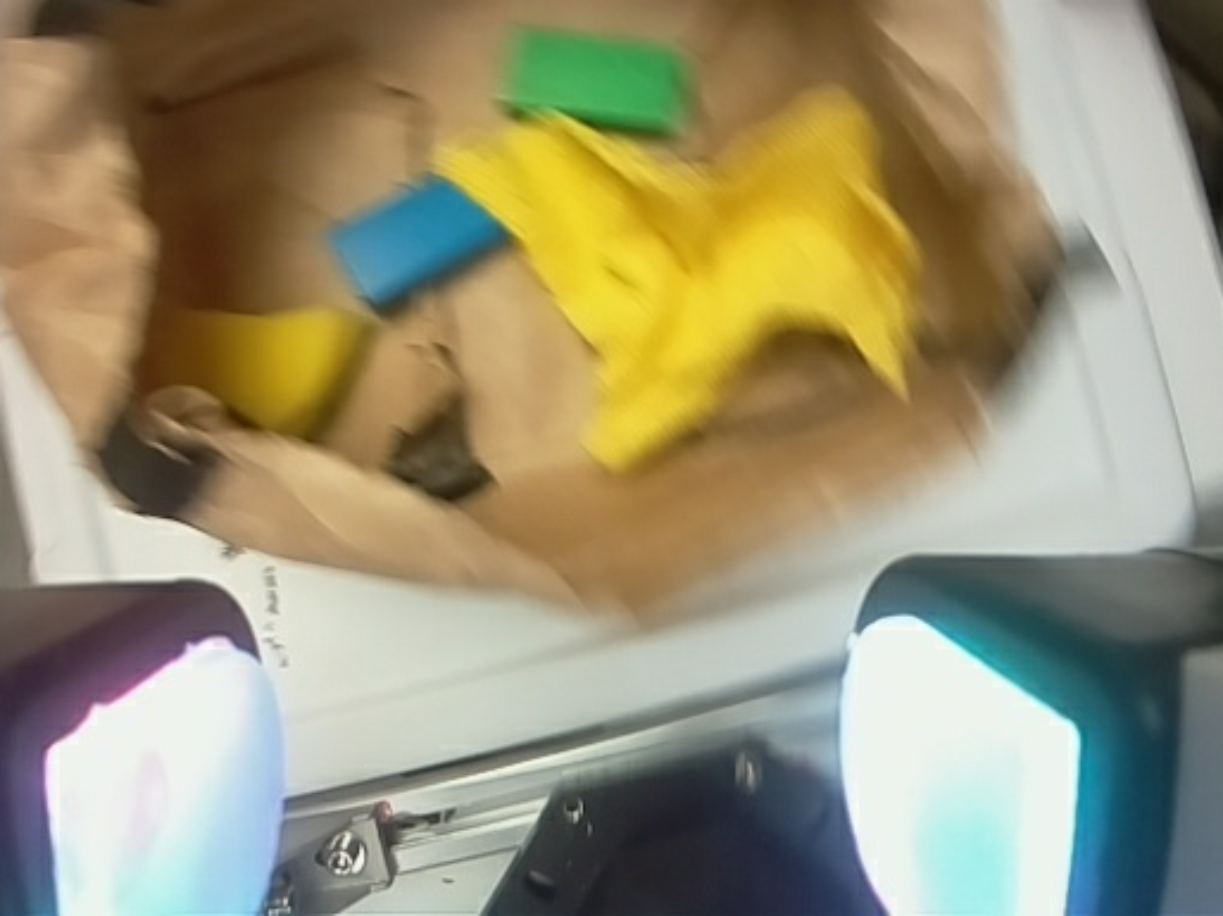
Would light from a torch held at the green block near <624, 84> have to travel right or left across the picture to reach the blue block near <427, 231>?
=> left
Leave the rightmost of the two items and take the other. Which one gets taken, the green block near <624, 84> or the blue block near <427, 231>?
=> the blue block
